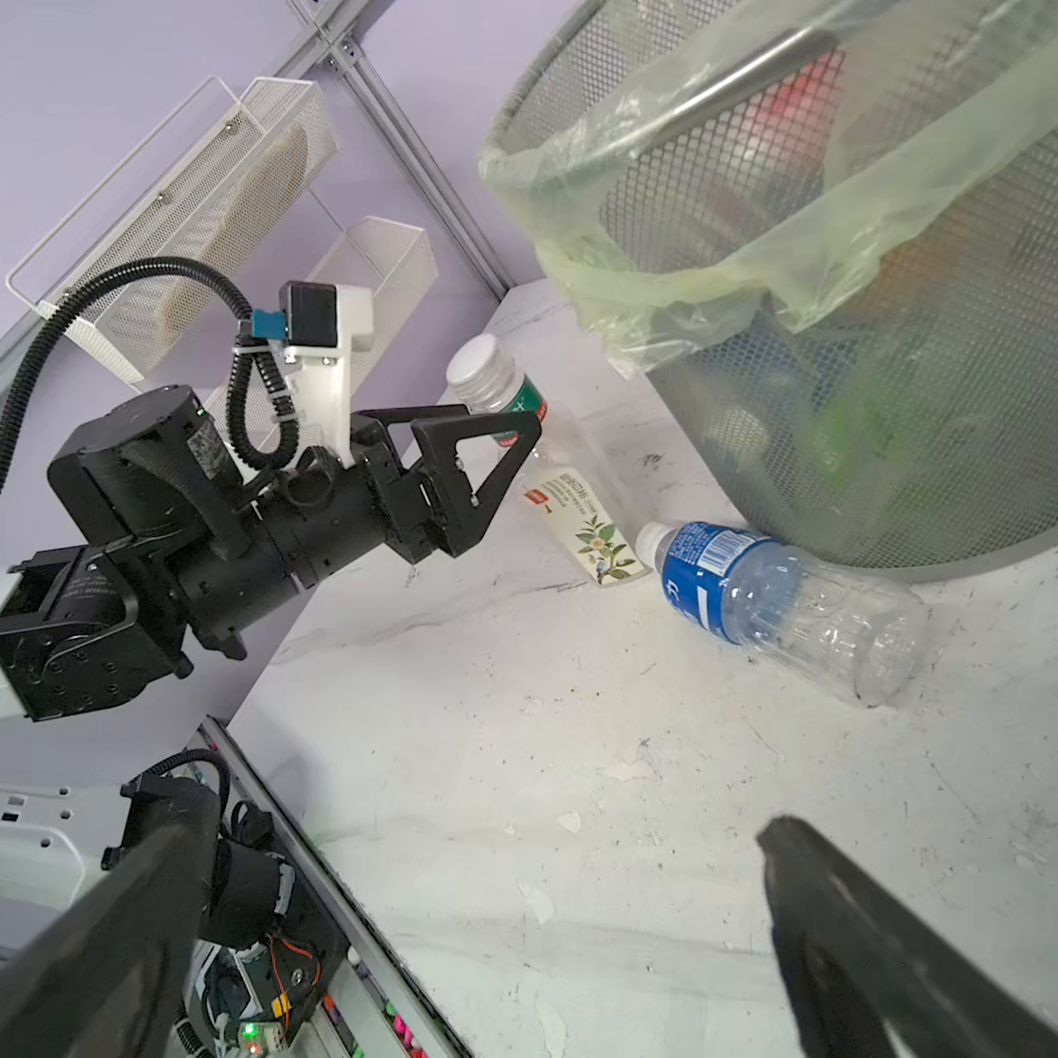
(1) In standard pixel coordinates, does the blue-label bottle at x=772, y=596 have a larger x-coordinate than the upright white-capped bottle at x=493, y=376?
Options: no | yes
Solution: yes
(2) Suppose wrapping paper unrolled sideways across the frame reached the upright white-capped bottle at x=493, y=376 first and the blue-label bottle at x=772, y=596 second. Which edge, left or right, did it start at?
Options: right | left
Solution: left
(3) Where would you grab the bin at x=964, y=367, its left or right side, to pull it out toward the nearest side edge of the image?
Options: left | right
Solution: right
